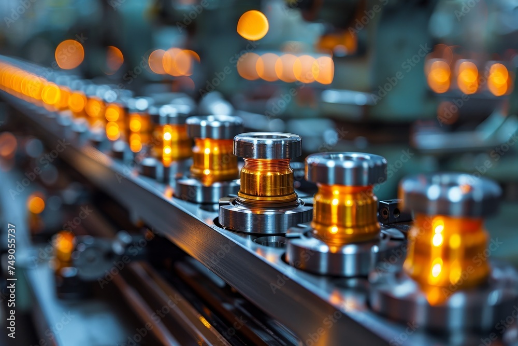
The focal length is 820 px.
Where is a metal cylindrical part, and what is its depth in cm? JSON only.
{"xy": [448, 230], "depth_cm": 33.9}
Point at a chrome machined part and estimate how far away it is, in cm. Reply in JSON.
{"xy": [342, 217], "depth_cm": 39.3}
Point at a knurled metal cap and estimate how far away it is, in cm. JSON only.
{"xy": [450, 194], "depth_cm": 32.8}
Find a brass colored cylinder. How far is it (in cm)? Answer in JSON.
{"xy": [447, 252], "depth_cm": 34.0}
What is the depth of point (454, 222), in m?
0.337
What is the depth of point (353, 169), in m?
0.376
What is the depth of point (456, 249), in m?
0.338
